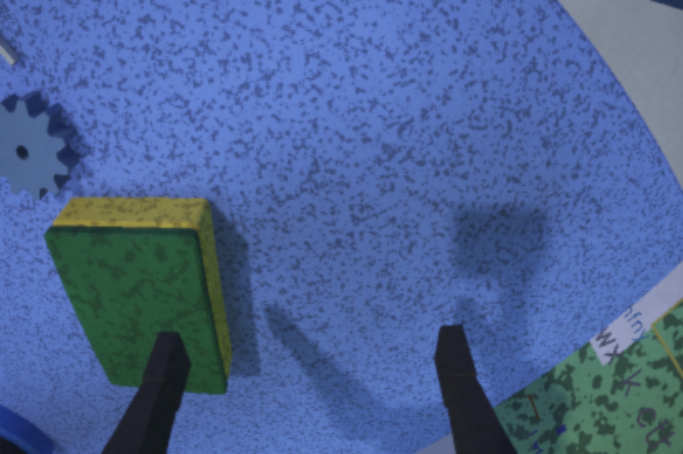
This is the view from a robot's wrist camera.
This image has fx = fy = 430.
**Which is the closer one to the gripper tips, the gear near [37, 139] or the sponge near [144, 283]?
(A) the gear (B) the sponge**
(B)

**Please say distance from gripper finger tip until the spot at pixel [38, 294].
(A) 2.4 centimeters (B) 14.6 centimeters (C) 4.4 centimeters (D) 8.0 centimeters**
(B)

